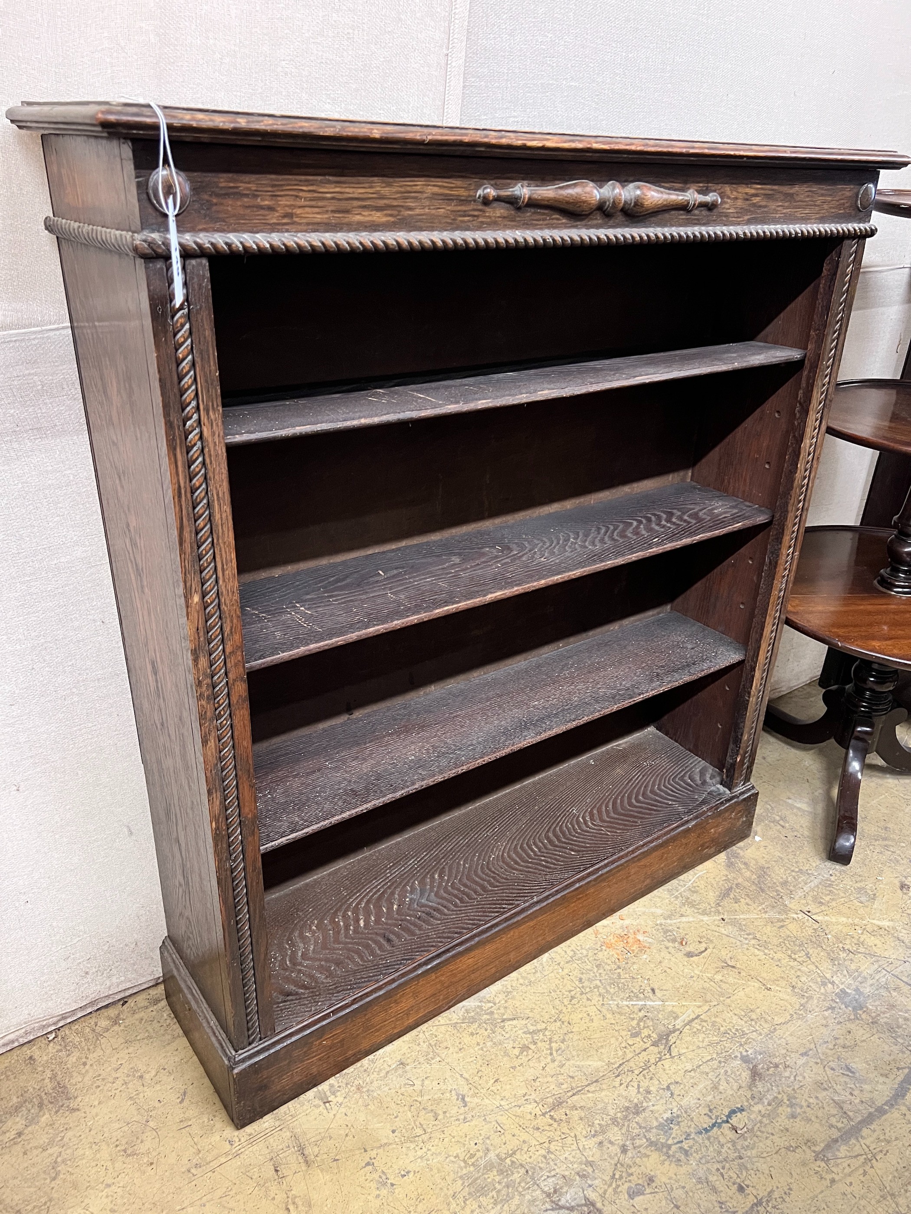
the white string tie/the vertical rope twist molding seen at x=216, y=639 closer to camera:
The white string tie
the rope twist carving seen at x=427, y=240 z-depth:
130 cm
the bookcase side panel seen at x=141, y=543 camera distance:
141 cm
